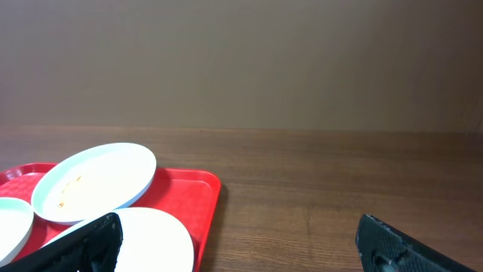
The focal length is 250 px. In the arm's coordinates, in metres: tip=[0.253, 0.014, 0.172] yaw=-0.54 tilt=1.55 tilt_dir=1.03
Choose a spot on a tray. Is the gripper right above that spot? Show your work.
Tray: pixel (182, 193)
Going straight down, the gripper lands: below the picture
Offset right in the picture ≈ -0.094 m
Offset up in the picture ≈ 0.243 m
Picture right, in the arm's axes = (cos(yaw), sin(yaw)) = (cos(-0.54), sin(-0.54)) = (0.858, -0.514)
Picture up, in the arm's axes = (-sin(yaw), cos(yaw)) = (0.514, 0.858)
Move = offset right × picture right + offset up × picture up = -0.094 × (0.858, -0.514) + 0.243 × (0.514, 0.858) = (0.044, 0.257) m
Goal = tip + move = (0.253, 0.014) + (0.044, 0.257) = (0.297, 0.271) m
Length of the move = √(0.044² + 0.257²) = 0.261 m
Lined up (within 0.02 m)? 0.261 ≥ 0.02, so no
